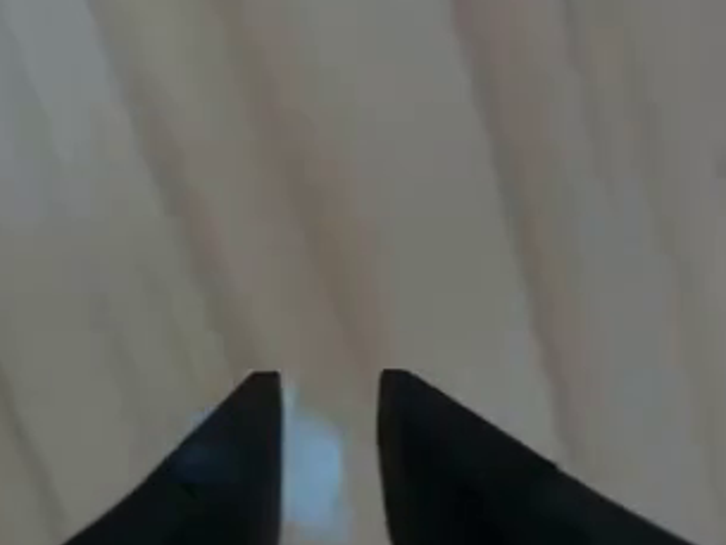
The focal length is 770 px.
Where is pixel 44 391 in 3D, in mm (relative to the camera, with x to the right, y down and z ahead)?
(-56, 21, 130)

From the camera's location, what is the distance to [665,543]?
0.064 metres

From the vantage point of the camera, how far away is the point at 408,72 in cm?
13.4

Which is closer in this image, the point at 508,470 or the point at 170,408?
the point at 508,470

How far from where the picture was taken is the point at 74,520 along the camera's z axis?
136 millimetres

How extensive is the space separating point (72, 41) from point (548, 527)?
0.102m

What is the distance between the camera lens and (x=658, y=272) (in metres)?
0.151

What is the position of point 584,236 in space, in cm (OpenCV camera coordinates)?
(3.9, -0.7, 14.7)

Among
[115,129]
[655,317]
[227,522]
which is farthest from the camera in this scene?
[655,317]

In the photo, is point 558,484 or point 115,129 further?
point 115,129

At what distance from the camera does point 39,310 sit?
0.418 ft

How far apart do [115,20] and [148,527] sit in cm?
9.0

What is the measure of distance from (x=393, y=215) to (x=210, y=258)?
0.109 ft

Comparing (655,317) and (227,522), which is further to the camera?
(655,317)

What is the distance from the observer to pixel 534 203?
5.65 inches

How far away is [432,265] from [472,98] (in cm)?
3.0

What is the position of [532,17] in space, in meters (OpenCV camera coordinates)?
(0.028, -0.044, 0.137)

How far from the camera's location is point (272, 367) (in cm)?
13.9

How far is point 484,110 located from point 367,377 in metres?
0.051

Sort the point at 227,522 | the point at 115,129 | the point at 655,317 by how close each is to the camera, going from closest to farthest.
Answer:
the point at 227,522 < the point at 115,129 < the point at 655,317

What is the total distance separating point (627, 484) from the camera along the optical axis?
0.520ft

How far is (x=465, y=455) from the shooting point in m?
0.079
